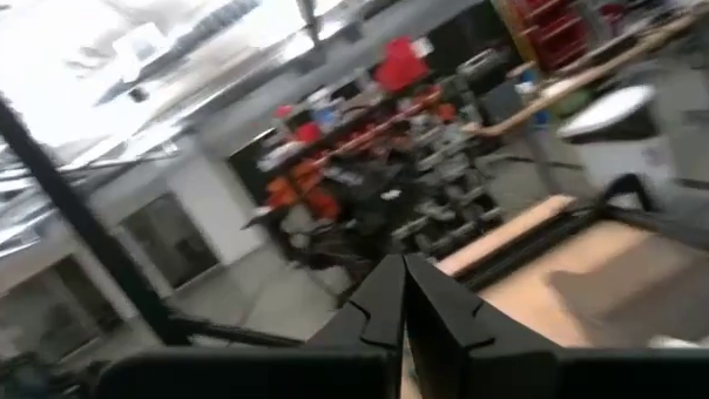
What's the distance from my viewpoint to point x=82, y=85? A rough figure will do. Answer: 3.8 m
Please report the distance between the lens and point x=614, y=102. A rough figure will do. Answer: 1.9 m
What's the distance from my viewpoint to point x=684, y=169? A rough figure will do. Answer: 2.2 m
